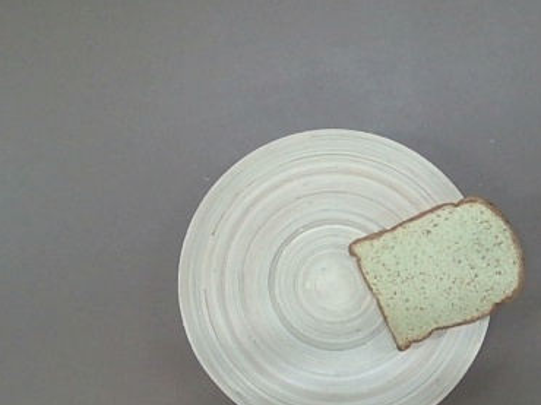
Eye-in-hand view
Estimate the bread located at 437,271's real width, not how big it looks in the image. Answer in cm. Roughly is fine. Just about 14 centimeters.
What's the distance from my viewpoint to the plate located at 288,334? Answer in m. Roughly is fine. I'd estimate 0.58 meters.
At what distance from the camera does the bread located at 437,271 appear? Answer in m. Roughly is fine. 0.52 meters, roughly.
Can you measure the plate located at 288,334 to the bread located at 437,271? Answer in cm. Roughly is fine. roughly 16 centimeters
